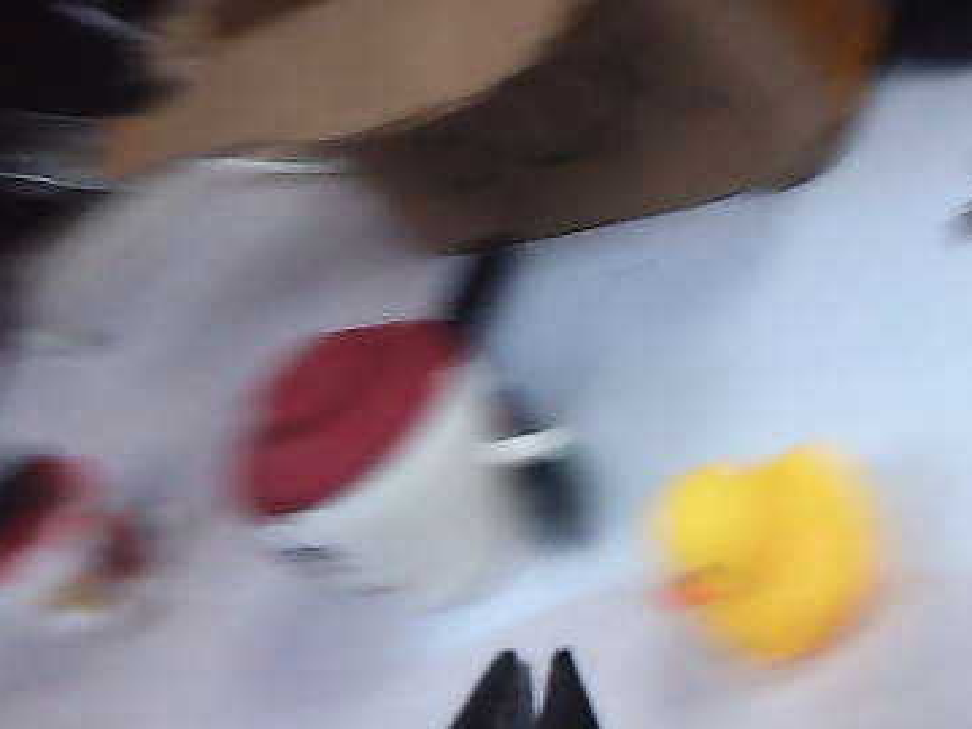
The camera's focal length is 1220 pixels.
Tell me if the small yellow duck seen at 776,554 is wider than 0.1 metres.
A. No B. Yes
A
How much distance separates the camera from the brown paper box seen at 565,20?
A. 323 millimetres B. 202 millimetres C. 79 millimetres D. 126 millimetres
A
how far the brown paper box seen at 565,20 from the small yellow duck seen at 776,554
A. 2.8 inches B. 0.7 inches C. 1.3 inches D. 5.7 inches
D
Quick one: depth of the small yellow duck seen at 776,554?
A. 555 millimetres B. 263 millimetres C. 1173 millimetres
B
